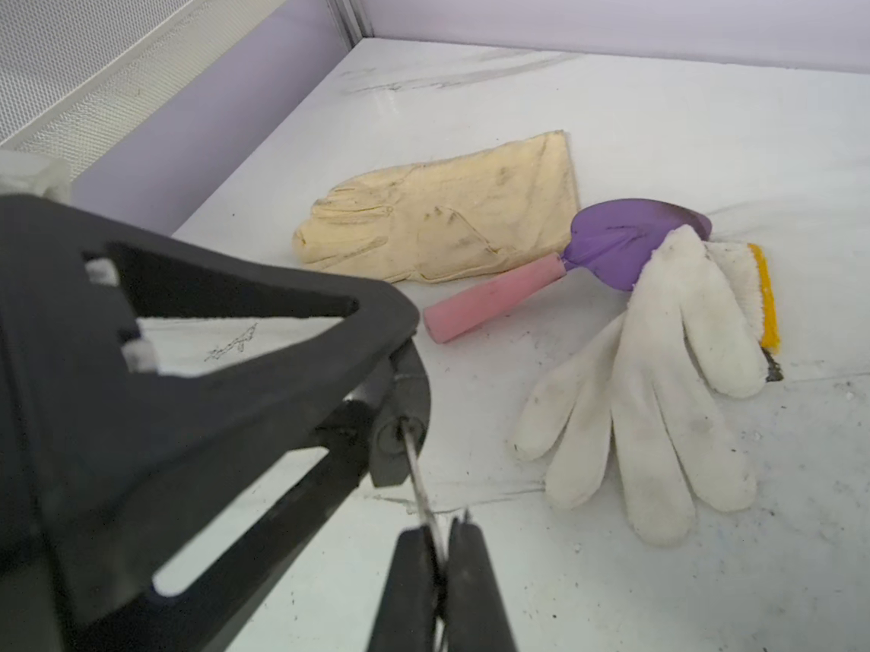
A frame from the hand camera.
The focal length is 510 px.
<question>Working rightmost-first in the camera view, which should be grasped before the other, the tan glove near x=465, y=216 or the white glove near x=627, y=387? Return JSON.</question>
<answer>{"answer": "the white glove"}</answer>
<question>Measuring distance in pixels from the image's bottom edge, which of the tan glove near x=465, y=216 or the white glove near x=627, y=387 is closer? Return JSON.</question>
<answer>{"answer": "the white glove"}</answer>
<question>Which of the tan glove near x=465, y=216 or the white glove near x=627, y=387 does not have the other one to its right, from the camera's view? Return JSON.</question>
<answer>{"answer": "the white glove"}</answer>
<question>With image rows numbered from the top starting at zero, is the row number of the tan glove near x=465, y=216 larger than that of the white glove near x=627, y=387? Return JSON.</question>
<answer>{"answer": "no"}</answer>
